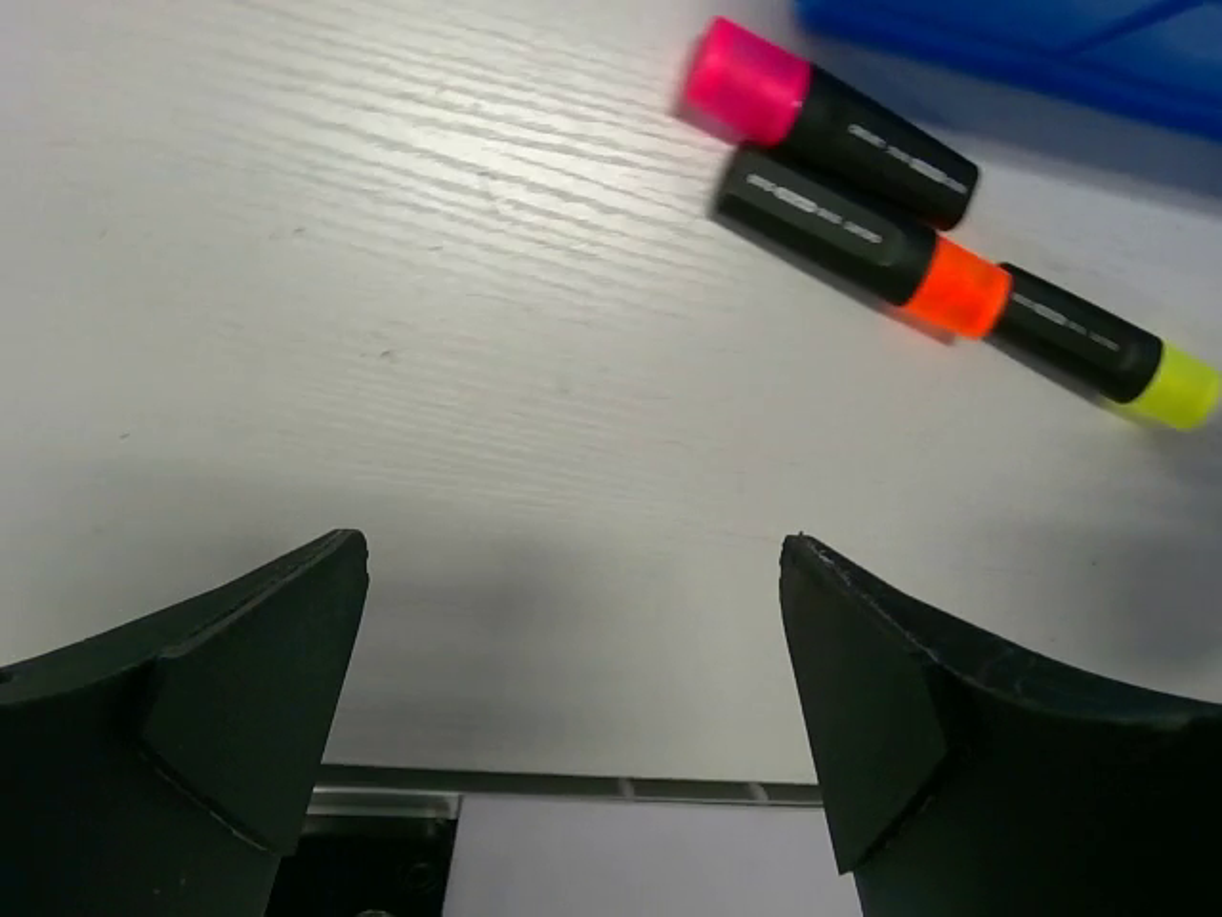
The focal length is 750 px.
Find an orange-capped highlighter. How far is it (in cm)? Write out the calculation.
Location: (825, 220)
Edges: (844, 278), (882, 205)
Apparent span = sqrt((882 - 844)^2 + (278 - 205)^2) = 82 px
Actual span ≈ 2.5 cm
Distance from the camera = focal length * actual span / apparent span = 750 * 2.5 / 82 = 22.9 cm
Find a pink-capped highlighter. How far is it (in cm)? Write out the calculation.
Location: (770, 96)
Edges: (812, 165), (852, 88)
Apparent span = sqrt((852 - 812)^2 + (165 - 88)^2) = 87 px
Actual span ≈ 2.5 cm
Distance from the camera = focal length * actual span / apparent span = 750 * 2.5 / 87 = 21.6 cm
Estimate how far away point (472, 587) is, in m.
0.24
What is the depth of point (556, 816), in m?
0.26
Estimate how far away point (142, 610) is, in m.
0.22
